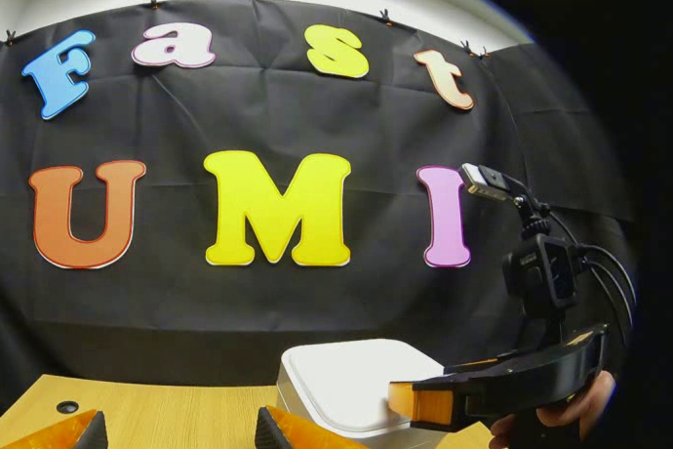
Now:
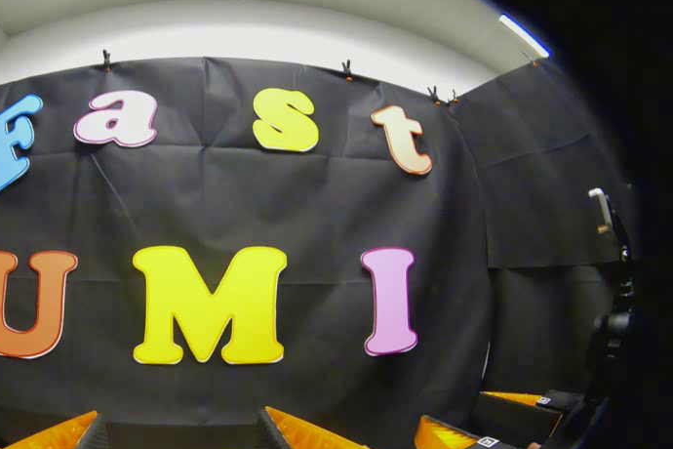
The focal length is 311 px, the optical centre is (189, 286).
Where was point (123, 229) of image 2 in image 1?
[192, 137]
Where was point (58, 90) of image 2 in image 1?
[107, 25]
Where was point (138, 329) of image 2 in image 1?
[210, 230]
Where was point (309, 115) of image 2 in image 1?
[358, 49]
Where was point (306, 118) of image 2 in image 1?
[355, 51]
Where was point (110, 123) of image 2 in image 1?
[168, 49]
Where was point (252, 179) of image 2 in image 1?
[311, 97]
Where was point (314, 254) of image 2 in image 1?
[374, 165]
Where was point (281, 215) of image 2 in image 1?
[341, 129]
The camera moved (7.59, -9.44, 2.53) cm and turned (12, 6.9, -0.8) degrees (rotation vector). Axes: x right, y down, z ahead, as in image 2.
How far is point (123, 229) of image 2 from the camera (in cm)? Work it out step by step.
Same point in image 1: (192, 137)
Lens distortion: too large to triangulate
Estimated depth ≈ 64.4 cm
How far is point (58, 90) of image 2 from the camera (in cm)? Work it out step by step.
Same point in image 1: (107, 25)
Lens distortion: too large to triangulate
Estimated depth ≈ 66.2 cm
